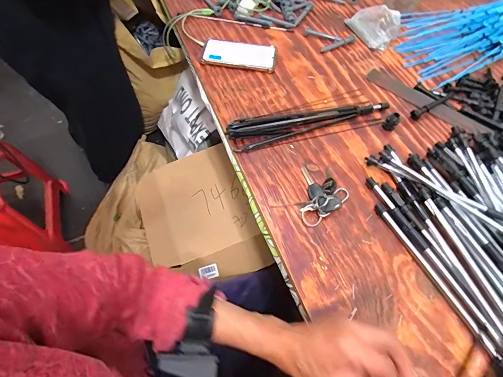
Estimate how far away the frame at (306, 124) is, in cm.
59.8
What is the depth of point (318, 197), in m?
0.499
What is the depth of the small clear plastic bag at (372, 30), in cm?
74.6
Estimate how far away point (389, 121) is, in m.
0.589
